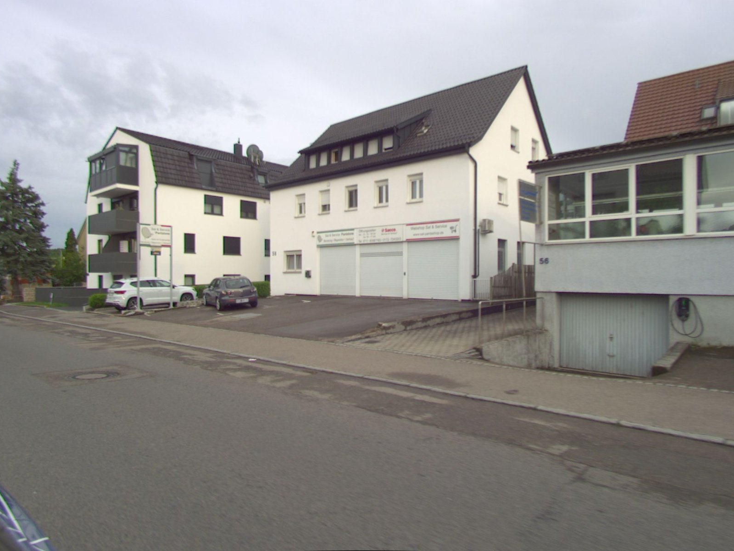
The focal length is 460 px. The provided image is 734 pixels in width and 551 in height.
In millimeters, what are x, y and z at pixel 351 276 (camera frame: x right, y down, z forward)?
(-846, 42, 24977)

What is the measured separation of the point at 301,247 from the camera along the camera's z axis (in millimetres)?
27398

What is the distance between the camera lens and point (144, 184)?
31.1m

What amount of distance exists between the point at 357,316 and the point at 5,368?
10.3m

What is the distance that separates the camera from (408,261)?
73.8 feet

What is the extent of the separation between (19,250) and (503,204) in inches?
1642

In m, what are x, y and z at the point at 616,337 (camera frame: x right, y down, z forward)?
(6.50, 1.56, 11.94)

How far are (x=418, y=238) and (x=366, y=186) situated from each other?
4360mm

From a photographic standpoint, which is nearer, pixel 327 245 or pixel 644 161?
pixel 644 161

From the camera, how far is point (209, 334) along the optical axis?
13867mm

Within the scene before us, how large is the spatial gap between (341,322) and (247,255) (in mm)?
21870

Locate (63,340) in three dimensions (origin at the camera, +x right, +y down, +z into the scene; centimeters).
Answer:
(-882, 183, 1325)

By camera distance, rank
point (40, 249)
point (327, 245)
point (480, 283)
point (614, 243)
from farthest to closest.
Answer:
1. point (40, 249)
2. point (327, 245)
3. point (480, 283)
4. point (614, 243)

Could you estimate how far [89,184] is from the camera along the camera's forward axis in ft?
111

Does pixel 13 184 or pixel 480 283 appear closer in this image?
pixel 480 283

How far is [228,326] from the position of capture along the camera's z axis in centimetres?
1583

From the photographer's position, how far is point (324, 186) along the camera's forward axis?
2612 centimetres

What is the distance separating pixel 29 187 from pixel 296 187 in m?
31.1

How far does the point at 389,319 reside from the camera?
603 inches

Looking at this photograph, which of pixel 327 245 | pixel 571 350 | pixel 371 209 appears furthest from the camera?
pixel 327 245

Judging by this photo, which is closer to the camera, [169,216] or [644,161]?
[644,161]

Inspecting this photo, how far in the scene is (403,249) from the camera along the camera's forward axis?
22.6m

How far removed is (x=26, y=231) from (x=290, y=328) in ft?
126
